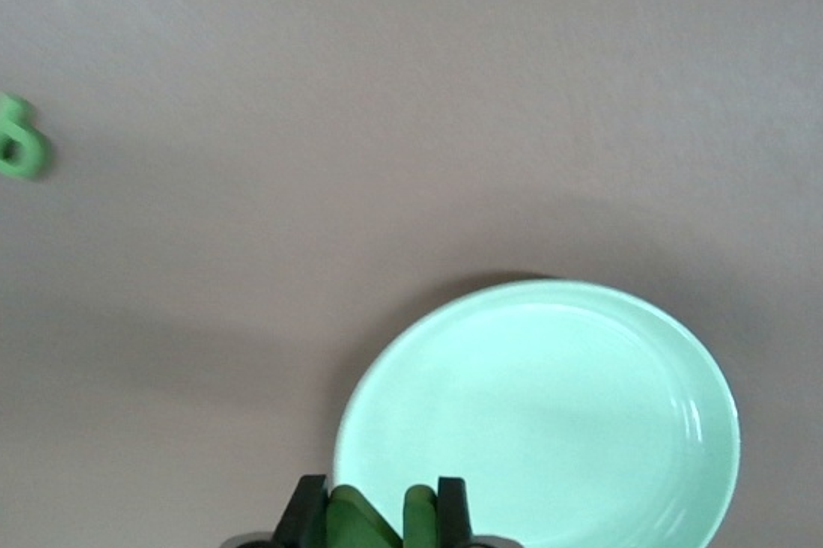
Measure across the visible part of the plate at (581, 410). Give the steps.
Actual size ≈ 19.1 cm
Edge pixels: (371, 367), (735, 482)
Size in pixels = sqrt((735 - 371)^2 + (482 - 367)^2) = 382 px
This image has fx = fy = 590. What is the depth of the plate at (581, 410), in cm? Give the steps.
Distance from the camera = focal length * actual size / size in pixels = 590 * 19.1 / 382 = 29.5 cm
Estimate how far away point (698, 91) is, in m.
0.262
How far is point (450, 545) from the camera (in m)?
0.126
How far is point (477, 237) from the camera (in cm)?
28.0
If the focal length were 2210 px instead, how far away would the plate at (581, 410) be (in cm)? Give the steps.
Distance from the camera = focal length * actual size / size in pixels = 2210 * 19.1 / 382 = 110.5 cm
